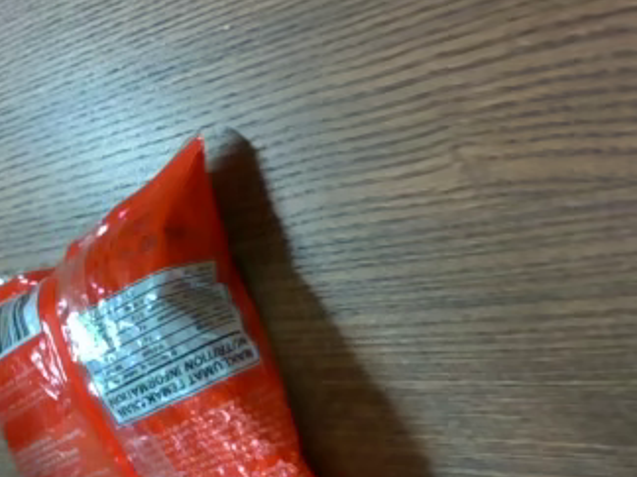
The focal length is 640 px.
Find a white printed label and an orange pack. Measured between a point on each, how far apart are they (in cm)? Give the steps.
White printed label: at (162, 342), depth ≈ 15.4 cm
Orange pack: at (113, 340), depth ≈ 15.9 cm
Gap across the image ≈ 1.3 cm
Depth gap = 15.9 − 15.4 = 0.5 cm
Straight-line distance = √(gap across the image² + depth gap²) = √(1.3² + 0.5²) = 1.4 cm
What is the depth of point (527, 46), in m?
0.134
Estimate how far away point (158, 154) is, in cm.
18.5
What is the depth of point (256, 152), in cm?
16.9
